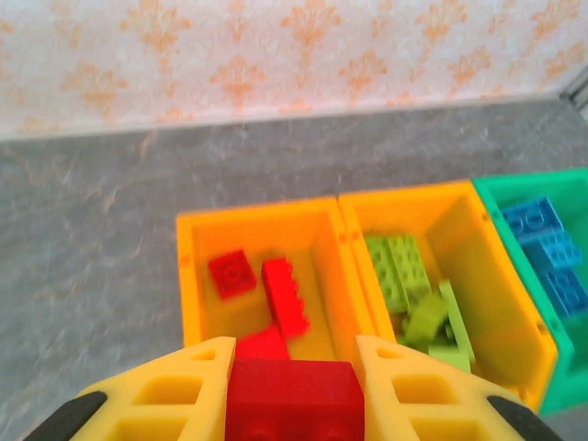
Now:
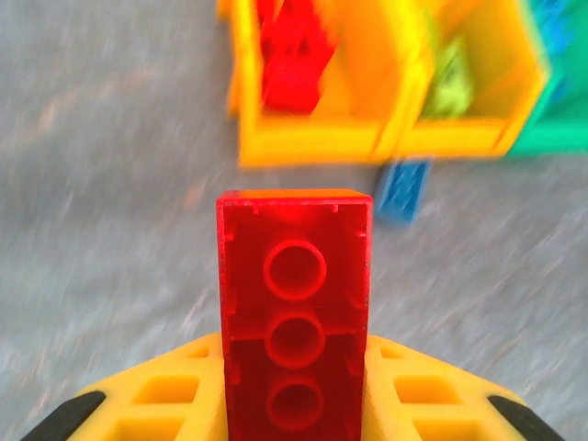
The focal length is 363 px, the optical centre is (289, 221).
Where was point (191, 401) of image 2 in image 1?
on the gripper
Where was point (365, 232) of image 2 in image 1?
moved
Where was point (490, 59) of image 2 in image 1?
[488, 302]
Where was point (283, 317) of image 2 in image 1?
moved
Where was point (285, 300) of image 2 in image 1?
moved
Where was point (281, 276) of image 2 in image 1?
moved
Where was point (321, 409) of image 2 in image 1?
moved
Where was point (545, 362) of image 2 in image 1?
out of view
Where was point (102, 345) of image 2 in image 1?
out of view
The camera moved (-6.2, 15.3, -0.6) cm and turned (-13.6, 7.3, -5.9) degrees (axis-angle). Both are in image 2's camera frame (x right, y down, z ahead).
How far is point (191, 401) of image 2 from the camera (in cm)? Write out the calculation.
Same point in image 1: it moves with the camera, so can't triangulate
Estimated depth ≈ 7.3 cm
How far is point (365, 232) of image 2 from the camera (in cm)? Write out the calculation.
Same point in image 1: it moved, so can't triangulate
Estimated depth ≈ 7.3 cm
